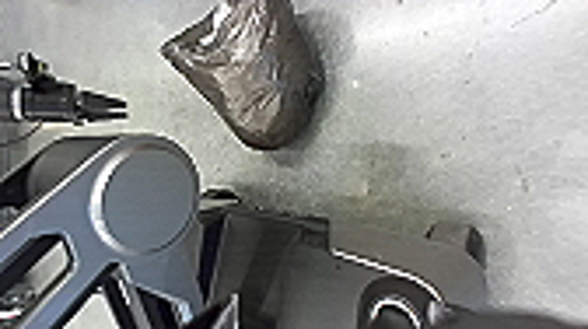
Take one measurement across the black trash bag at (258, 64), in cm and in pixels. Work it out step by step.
True size ≈ 22.8 cm
Endpoints: (214, 105), (297, 30)
Apparent size = sqrt((297 - 214)^2 + (105 - 30)^2) = 112 px
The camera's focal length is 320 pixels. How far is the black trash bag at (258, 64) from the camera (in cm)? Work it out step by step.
Depth = focal length * true size / apparent size = 320 * 22.8 / 112 = 65.1 cm
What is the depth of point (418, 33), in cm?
60.4
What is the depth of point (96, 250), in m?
0.298
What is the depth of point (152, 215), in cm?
33.3
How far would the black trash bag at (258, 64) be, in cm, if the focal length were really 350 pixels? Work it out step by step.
Depth = focal length * true size / apparent size = 350 * 22.8 / 112 = 71.2 cm
